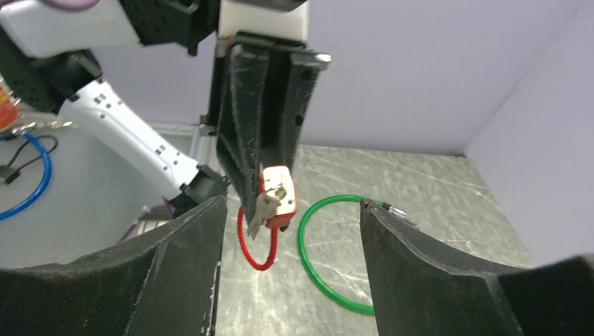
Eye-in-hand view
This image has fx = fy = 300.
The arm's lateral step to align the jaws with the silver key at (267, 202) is 1.6 centimeters to the left.
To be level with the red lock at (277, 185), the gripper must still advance 2.9 centimeters.
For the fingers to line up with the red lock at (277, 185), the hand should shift 1.0 centimeters to the left.
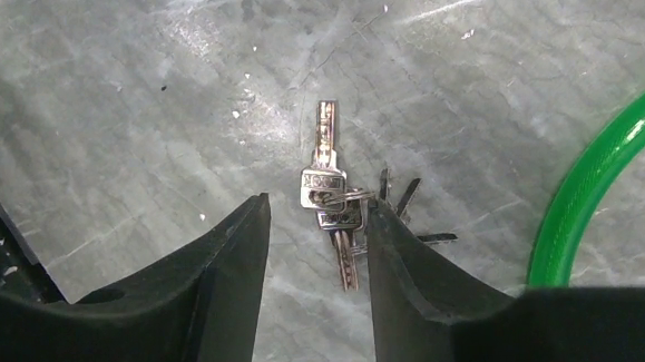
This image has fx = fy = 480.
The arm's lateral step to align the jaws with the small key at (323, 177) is 0.2 centimeters to the right.
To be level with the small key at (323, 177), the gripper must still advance 2.6 centimeters.
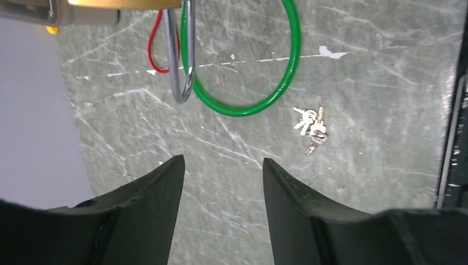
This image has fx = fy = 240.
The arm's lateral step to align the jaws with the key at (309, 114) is 10.6 centimeters to the right.
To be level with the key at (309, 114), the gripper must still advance 14.0 centimeters.
